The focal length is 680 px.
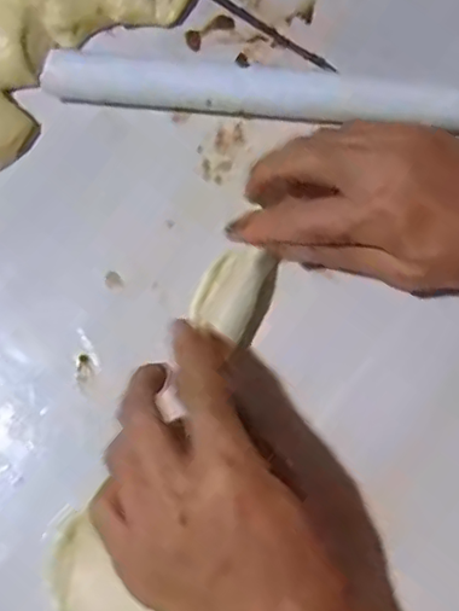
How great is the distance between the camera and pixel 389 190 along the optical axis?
0.292 m

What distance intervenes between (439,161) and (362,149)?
33 mm

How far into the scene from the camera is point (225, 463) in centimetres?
26.9

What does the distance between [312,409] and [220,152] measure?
188 millimetres

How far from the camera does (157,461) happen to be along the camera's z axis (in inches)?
10.98

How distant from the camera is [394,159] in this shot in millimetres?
299

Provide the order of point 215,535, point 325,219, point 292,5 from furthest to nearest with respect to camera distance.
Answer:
point 292,5 > point 325,219 > point 215,535

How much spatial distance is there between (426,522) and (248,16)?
0.332m

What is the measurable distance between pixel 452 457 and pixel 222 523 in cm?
22.9

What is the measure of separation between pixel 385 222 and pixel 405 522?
0.771ft

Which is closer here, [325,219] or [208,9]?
[325,219]

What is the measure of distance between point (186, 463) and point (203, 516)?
0.072 feet

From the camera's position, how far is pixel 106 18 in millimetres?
373

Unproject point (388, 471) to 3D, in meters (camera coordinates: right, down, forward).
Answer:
(0.103, 0.108, 0.452)

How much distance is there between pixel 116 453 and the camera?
28.8 cm

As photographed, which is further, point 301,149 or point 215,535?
point 301,149

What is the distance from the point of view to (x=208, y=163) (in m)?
0.374

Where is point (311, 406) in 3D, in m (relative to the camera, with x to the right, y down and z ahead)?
(0.055, 0.068, 0.462)

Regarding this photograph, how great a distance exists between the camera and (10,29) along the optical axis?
36.0 cm

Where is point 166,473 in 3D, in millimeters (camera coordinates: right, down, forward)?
(-26, 68, 275)

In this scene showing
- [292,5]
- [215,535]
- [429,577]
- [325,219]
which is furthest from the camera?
[429,577]

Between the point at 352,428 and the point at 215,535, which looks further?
the point at 352,428

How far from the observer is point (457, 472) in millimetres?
440
